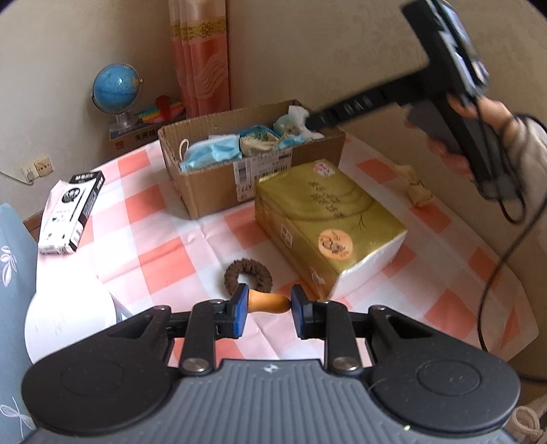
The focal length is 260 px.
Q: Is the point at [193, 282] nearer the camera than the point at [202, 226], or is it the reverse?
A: The point at [193, 282].
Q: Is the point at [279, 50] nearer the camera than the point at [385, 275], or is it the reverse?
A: The point at [385, 275].
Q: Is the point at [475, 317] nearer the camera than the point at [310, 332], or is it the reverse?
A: The point at [310, 332].
